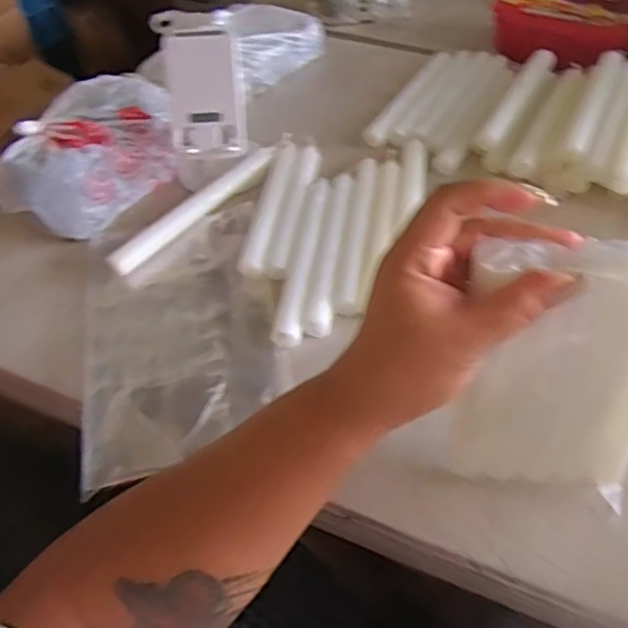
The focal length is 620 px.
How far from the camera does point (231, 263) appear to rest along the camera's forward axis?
22.56 inches

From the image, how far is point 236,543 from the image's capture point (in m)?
0.309

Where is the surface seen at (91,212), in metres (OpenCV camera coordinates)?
(-0.209, -0.097, 0.606)

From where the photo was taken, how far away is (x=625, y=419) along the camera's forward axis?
346mm

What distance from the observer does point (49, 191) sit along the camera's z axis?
58.3 cm

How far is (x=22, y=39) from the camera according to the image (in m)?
1.915

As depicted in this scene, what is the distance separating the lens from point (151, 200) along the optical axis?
2.136 feet

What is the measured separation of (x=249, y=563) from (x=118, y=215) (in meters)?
0.415

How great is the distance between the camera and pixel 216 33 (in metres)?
0.588

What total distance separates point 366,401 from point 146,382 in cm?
25.2

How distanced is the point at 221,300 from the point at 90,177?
18.5cm

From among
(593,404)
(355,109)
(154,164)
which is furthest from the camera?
(355,109)

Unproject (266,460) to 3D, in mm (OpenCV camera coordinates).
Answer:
(-22, 69, 308)

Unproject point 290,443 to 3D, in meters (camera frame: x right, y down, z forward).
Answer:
(-0.011, 0.061, 0.306)

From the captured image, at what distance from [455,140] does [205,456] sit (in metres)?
0.452

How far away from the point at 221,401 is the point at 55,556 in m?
0.154

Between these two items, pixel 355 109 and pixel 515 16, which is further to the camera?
pixel 355 109

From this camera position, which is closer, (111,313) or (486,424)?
(486,424)

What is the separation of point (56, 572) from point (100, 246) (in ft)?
1.151

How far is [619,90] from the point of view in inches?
24.08

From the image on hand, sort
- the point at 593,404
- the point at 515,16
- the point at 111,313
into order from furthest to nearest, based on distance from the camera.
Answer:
the point at 515,16
the point at 111,313
the point at 593,404

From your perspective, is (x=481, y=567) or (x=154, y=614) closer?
(x=154, y=614)

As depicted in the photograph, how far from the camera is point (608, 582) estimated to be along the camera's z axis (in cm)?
37.5
